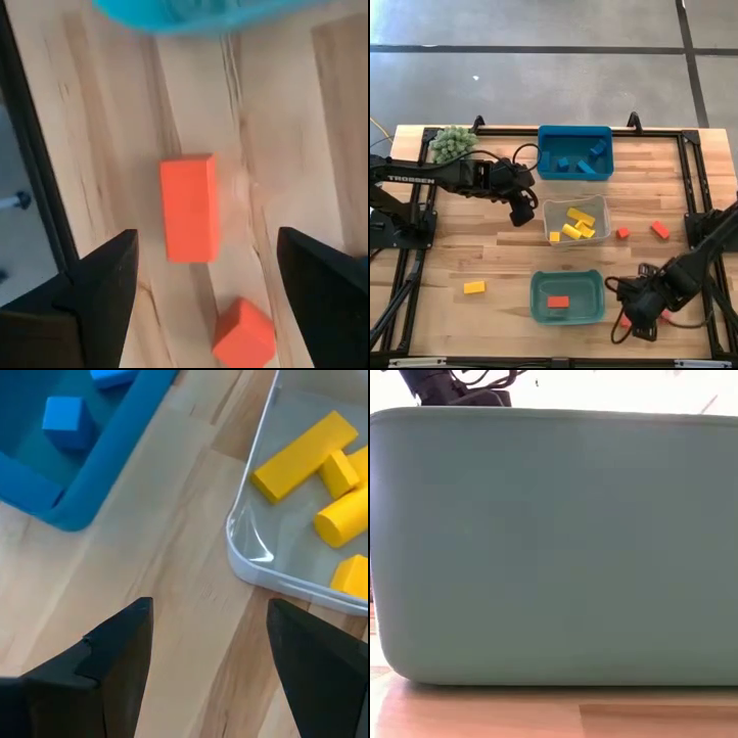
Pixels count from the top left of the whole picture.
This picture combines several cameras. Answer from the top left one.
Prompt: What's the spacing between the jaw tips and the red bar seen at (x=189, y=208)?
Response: Close to 7.1cm.

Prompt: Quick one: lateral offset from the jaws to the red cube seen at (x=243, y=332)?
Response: Close to 2.9cm right.

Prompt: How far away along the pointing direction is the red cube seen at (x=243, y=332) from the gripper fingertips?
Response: 6.0cm more.

